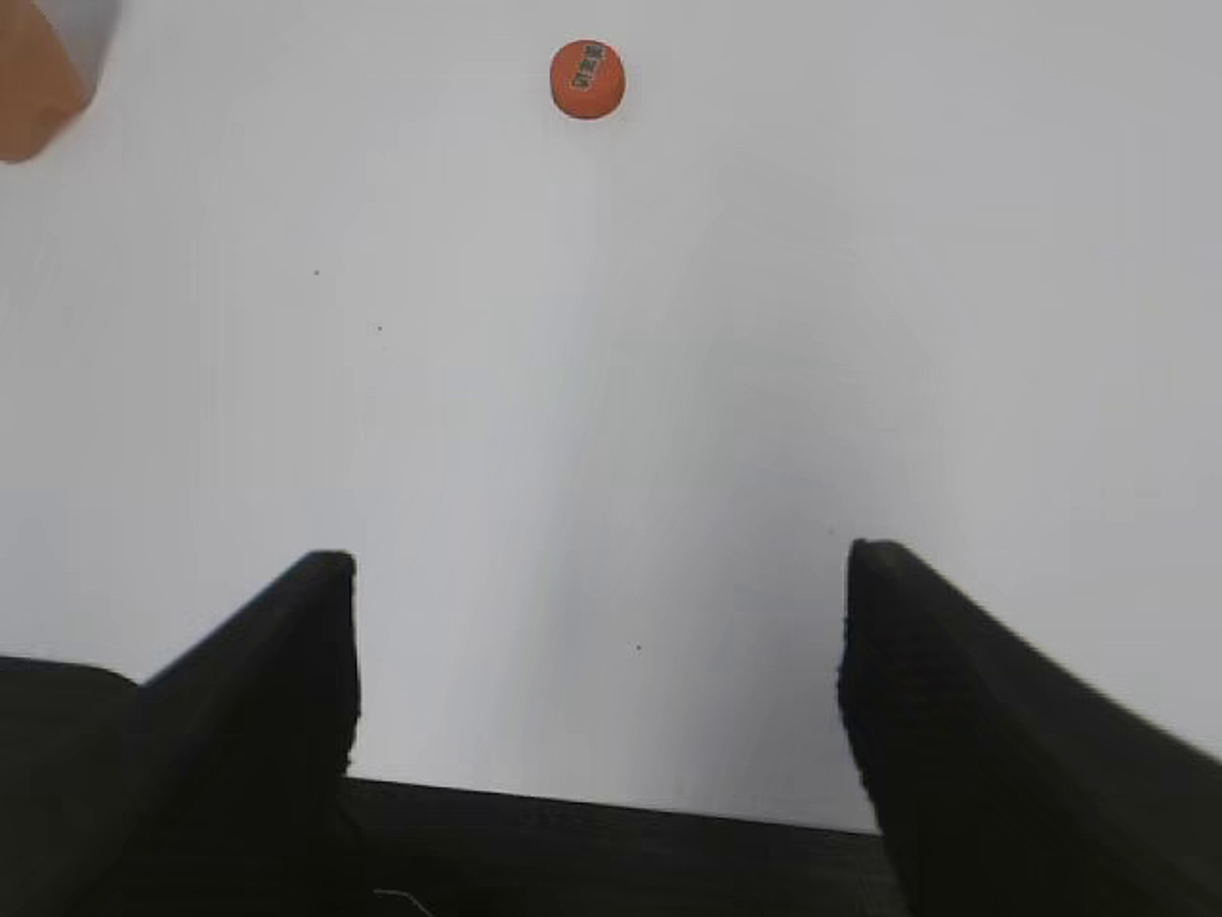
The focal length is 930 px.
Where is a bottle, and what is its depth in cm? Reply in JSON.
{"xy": [44, 94], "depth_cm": 34.6}
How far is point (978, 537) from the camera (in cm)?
30.8
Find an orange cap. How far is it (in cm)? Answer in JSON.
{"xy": [587, 67], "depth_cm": 35.1}
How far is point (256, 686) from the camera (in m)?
0.088
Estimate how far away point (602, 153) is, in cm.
35.6
